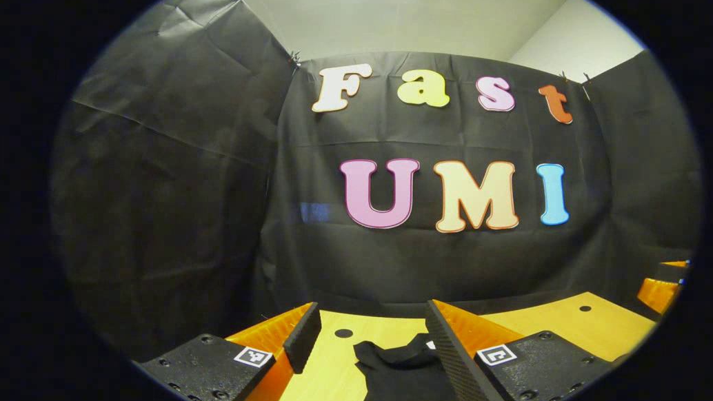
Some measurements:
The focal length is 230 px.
Relative to the camera, the surface at column 531, row 241 sits at a depth of 64.0 cm.
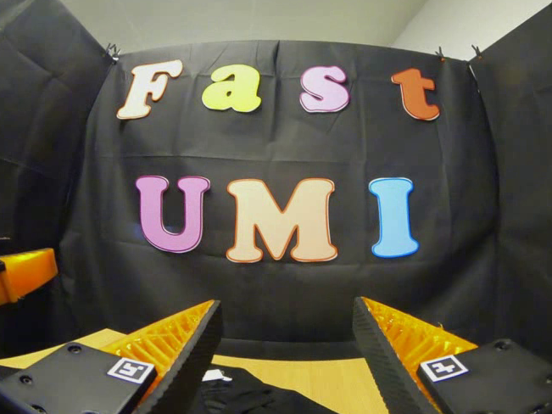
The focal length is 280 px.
Relative to the camera, the surface at column 405, row 153 sits at a depth of 91.2 cm.
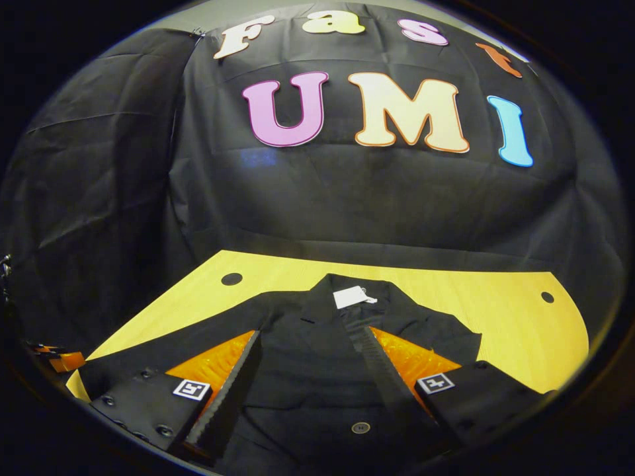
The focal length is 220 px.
Relative to the camera, the black garment seen at column 311, row 370 sits at a depth of 22.5 cm.
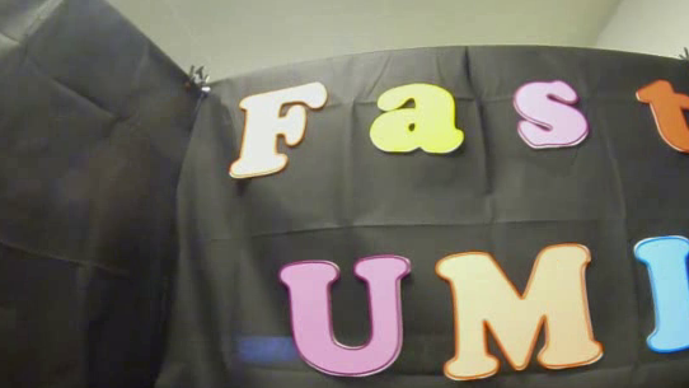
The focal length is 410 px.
Relative to the camera, the surface at column 371, row 104 sits at a depth of 108.6 cm.
